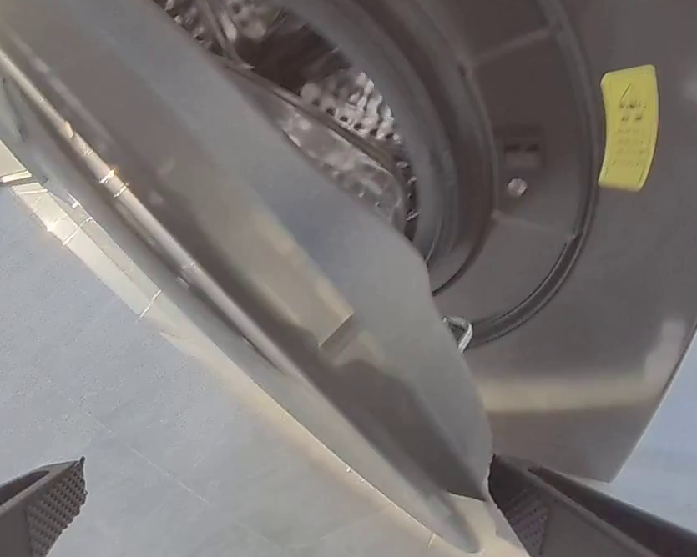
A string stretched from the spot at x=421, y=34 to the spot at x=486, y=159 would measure 0.068 m.
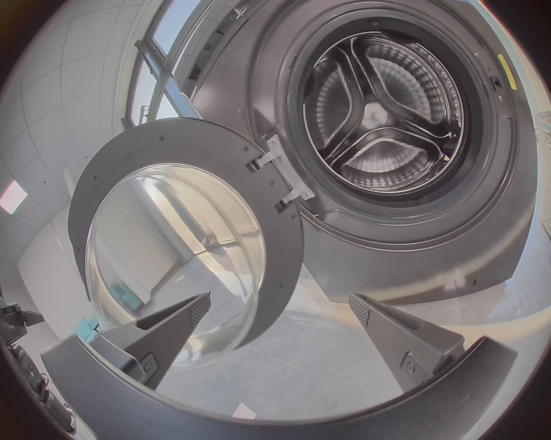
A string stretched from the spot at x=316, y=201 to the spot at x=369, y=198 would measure 0.103 m.
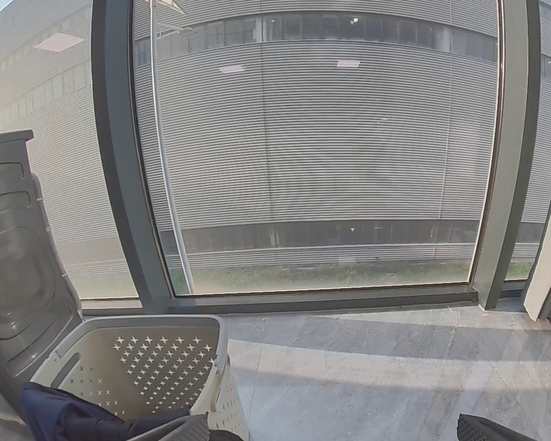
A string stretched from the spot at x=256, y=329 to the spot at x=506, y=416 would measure 0.911 m.
